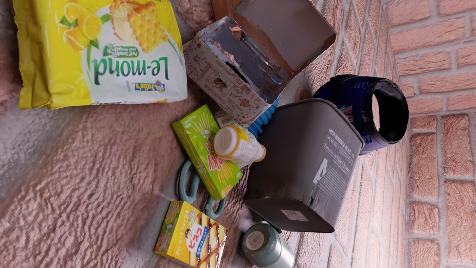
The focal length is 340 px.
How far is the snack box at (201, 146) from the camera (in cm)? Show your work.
Opposite edges: (188, 114), (230, 190)
Physical size ~ 15.7 cm
Size in the image = sqrt((230 - 188)**2 + (190 - 114)**2) = 87 px
Distance from the camera = focal length * physical size / size in the image = 340 * 15.7 / 87 = 61.4 cm
